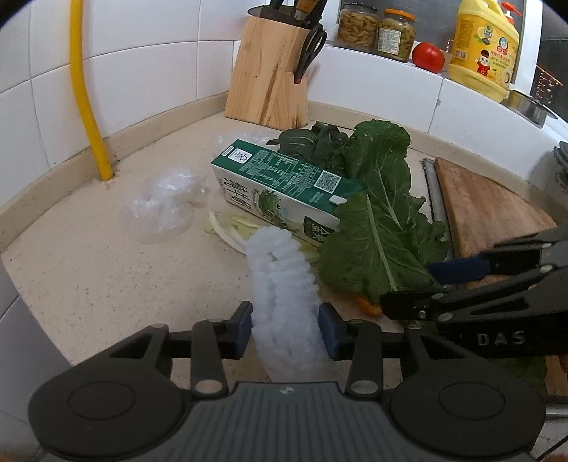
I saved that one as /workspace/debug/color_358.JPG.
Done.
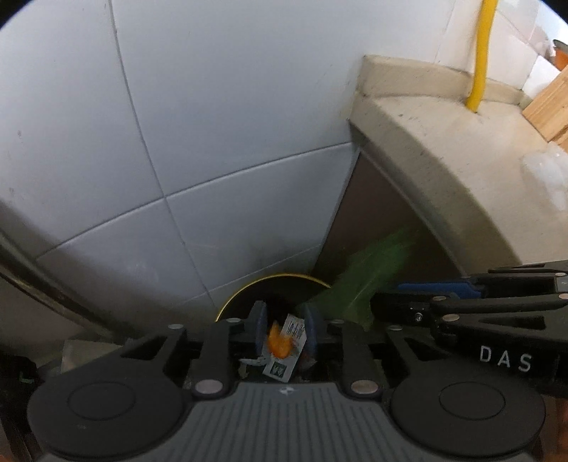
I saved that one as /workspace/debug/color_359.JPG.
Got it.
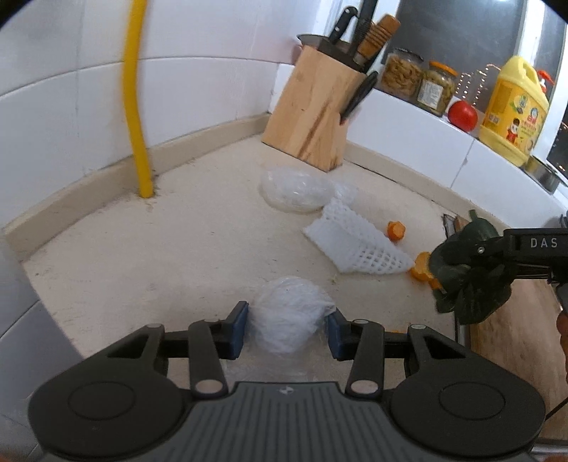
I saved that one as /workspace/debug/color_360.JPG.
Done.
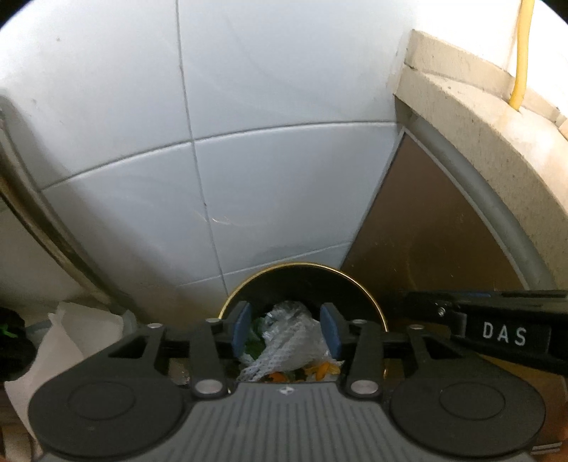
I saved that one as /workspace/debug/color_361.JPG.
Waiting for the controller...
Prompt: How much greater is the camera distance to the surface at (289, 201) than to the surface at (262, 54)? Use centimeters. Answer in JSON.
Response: {"estimate_cm": 14.7}

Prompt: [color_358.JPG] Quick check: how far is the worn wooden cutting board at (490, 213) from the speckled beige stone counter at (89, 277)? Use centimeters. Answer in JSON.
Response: {"estimate_cm": 45.8}

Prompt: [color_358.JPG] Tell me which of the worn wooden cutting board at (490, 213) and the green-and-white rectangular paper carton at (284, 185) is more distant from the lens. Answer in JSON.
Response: {"estimate": "worn wooden cutting board"}

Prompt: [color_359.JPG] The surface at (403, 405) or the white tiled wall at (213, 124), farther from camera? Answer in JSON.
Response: {"estimate": "white tiled wall at (213, 124)"}

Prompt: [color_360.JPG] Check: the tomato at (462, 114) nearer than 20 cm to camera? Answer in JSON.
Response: {"estimate": false}

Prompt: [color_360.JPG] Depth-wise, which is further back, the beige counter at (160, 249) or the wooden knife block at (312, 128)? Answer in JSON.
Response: {"estimate": "wooden knife block"}

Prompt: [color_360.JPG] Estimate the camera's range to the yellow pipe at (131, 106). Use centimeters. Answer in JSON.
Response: {"estimate_cm": 23.4}

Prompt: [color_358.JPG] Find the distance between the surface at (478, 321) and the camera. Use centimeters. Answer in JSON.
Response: {"estimate_cm": 7.6}

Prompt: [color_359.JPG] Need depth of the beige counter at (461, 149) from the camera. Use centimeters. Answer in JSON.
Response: {"estimate_cm": 19.5}

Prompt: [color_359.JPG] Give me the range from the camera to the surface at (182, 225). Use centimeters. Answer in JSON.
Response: {"estimate_cm": 27.4}

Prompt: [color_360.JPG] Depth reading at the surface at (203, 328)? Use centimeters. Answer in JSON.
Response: {"estimate_cm": 9.2}

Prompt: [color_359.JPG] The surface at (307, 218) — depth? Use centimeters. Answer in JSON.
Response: {"estimate_cm": 39.0}

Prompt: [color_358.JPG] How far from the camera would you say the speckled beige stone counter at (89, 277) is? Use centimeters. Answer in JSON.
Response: {"estimate_cm": 17.8}

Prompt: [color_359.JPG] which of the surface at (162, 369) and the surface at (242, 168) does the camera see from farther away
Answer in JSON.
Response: {"estimate": "surface at (242, 168)"}

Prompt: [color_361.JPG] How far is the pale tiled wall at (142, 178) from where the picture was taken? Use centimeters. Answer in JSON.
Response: {"estimate_cm": 21.3}

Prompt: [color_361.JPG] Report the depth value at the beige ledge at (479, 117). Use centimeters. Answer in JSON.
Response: {"estimate_cm": 14.4}

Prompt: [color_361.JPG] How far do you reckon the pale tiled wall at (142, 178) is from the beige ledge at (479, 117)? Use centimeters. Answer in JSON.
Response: {"estimate_cm": 29.1}

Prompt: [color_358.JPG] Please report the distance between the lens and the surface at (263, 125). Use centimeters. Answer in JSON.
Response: {"estimate_cm": 46.3}

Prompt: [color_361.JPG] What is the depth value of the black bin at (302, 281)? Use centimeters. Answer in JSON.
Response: {"estimate_cm": 37.6}

